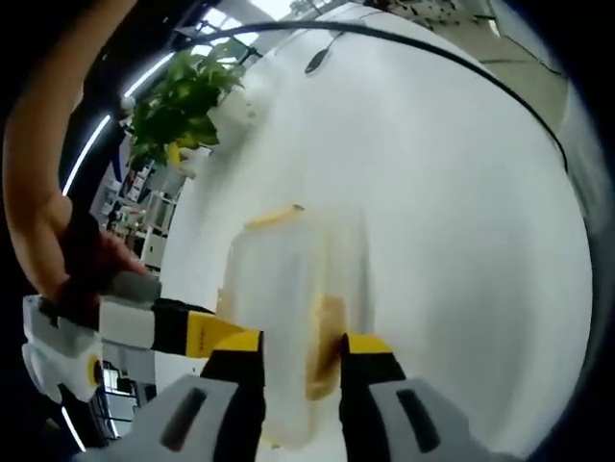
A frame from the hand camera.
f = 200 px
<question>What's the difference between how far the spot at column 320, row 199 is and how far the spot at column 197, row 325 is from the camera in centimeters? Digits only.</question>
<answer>13.1</answer>
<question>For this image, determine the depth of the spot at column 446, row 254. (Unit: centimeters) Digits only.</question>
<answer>12.4</answer>
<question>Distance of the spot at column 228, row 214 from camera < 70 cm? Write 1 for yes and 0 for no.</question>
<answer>1</answer>
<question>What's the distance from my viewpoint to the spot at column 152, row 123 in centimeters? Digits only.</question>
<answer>30.5</answer>
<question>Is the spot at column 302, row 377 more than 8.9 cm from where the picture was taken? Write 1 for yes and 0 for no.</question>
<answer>1</answer>
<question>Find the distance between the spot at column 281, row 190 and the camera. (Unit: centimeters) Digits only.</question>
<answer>28.3</answer>
